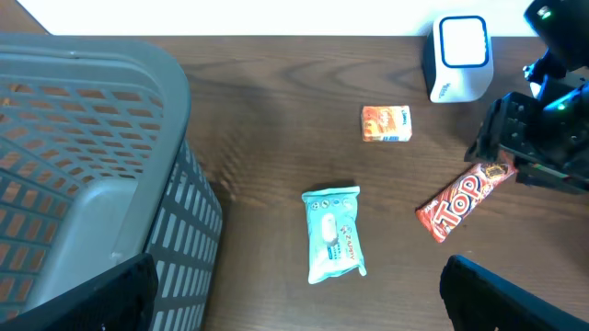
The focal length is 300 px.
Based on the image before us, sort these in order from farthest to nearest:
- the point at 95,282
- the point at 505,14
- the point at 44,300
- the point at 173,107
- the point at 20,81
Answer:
the point at 505,14, the point at 44,300, the point at 20,81, the point at 173,107, the point at 95,282

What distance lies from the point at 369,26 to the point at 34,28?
27.24 inches

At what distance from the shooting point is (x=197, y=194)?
30.3 cm

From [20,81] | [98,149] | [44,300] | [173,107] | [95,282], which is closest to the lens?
[95,282]

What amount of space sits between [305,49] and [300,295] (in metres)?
0.441

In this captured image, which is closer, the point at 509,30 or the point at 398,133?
the point at 398,133

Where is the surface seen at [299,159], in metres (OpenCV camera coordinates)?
(0.005, -0.012, 0.488)

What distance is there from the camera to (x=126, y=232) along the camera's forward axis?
0.166 metres

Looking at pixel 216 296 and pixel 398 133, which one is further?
pixel 398 133

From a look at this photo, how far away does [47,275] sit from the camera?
412mm

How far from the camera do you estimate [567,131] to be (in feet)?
0.800

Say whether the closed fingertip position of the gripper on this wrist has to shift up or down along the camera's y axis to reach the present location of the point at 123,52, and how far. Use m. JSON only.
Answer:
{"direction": "up", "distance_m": 0.118}

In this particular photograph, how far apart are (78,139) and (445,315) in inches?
19.93

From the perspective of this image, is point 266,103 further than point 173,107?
Yes

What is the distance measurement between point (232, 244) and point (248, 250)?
27 mm

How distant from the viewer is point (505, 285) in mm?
73

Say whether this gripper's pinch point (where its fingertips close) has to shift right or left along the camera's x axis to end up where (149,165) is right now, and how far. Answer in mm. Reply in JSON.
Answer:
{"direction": "left", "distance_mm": 88}

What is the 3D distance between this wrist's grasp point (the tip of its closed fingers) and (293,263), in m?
0.345

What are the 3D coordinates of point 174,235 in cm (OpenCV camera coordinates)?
(-10.5, 5.9, 25.6)

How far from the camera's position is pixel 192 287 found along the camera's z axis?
1.079 ft

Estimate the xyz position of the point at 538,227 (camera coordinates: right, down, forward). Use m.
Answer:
(0.347, 0.087, 0.423)

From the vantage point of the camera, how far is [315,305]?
0.401 meters

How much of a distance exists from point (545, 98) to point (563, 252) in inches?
9.78

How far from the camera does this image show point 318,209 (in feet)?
1.388

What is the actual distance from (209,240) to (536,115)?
376 mm

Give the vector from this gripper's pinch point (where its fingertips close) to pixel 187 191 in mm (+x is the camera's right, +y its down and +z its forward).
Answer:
(-98, -11, 176)

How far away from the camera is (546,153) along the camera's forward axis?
268 millimetres
